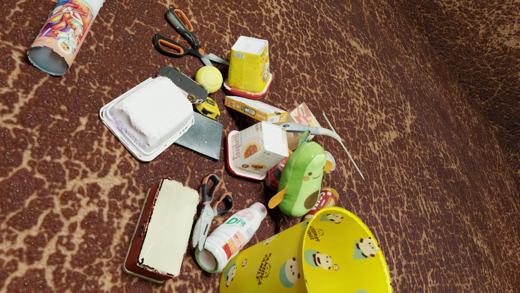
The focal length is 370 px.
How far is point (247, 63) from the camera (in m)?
0.889
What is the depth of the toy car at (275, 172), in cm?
95.3
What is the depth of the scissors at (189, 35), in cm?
93.7
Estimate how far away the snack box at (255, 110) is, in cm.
92.1
